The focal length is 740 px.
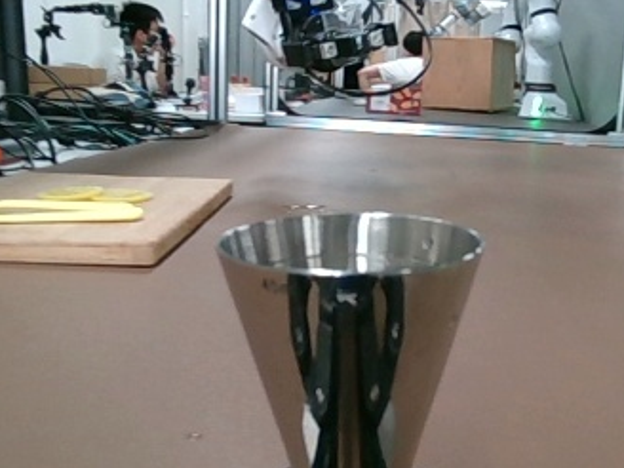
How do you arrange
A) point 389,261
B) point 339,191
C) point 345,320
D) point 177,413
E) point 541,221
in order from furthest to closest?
point 339,191, point 541,221, point 177,413, point 389,261, point 345,320

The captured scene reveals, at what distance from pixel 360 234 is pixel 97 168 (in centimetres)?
95.6

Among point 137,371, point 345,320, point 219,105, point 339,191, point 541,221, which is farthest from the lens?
point 219,105

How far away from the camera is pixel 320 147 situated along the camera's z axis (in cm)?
151.2

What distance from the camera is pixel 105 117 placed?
161.3 centimetres

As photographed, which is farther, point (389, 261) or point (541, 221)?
point (541, 221)

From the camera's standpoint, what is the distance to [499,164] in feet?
4.28

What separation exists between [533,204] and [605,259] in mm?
280

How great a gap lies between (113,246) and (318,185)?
1.546ft

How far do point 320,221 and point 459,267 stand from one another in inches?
1.71

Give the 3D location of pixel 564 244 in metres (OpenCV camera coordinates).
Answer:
(0.236, 0.010, 0.666)

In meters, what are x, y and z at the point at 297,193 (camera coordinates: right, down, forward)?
(-0.015, -0.050, 0.910)

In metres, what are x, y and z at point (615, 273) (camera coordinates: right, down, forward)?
(0.244, 0.031, 0.567)

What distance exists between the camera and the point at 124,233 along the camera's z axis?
1.897 feet

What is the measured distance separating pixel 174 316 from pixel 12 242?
178mm

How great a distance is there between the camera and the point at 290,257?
14.6cm

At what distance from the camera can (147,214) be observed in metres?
0.66

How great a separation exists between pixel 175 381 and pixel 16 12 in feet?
4.04

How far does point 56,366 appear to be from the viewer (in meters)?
0.37

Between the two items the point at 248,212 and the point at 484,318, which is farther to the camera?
the point at 248,212

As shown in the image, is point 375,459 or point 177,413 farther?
point 177,413

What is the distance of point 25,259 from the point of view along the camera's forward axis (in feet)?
1.82

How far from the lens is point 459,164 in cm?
128.3
